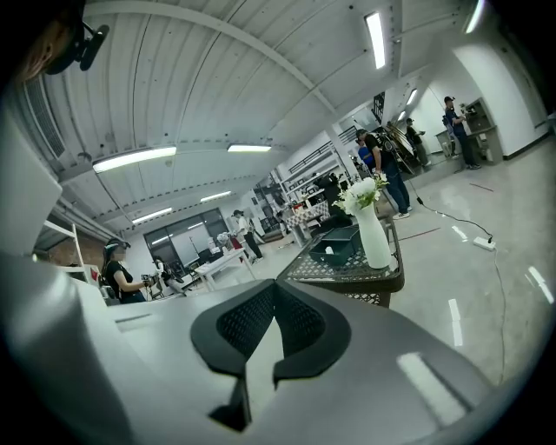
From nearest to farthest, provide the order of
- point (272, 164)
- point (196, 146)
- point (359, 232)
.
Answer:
1. point (359, 232)
2. point (196, 146)
3. point (272, 164)

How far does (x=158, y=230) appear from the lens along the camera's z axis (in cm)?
417.5

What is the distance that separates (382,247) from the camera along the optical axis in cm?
37.8

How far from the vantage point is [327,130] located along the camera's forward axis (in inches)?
129.49

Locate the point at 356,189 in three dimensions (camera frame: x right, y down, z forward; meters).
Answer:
(0.244, -0.088, 0.366)

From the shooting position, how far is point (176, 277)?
261.9cm

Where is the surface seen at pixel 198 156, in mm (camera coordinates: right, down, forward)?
(-1761, -1372, 2527)

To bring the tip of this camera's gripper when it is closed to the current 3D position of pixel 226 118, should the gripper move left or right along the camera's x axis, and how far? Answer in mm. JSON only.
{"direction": "left", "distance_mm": 899}

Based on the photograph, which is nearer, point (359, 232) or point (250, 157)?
point (359, 232)

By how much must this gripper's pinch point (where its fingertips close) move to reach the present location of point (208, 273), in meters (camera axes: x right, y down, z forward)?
(-0.754, 0.552, 1.180)

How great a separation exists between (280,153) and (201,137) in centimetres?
289.8

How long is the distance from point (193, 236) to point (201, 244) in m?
0.487

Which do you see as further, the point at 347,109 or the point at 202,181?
the point at 202,181

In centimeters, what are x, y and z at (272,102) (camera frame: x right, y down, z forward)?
(-9.6, -217.2, 201.0)

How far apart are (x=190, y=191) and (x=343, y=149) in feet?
15.435

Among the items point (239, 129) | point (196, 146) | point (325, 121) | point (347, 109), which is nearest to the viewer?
point (196, 146)

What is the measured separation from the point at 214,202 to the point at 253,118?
405.9 centimetres

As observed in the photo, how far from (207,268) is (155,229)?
473.3cm

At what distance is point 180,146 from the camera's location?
1854 millimetres

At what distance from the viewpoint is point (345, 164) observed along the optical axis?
334.4 cm

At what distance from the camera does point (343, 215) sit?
5.300ft

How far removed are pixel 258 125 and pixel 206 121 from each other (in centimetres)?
116.3

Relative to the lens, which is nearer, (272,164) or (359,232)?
(359,232)

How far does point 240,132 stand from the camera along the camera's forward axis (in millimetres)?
2475

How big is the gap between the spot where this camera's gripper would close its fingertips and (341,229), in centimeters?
80.0

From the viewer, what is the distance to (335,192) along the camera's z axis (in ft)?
5.509

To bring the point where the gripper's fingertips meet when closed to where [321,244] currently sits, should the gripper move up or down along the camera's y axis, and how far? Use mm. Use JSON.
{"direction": "down", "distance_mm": 114}
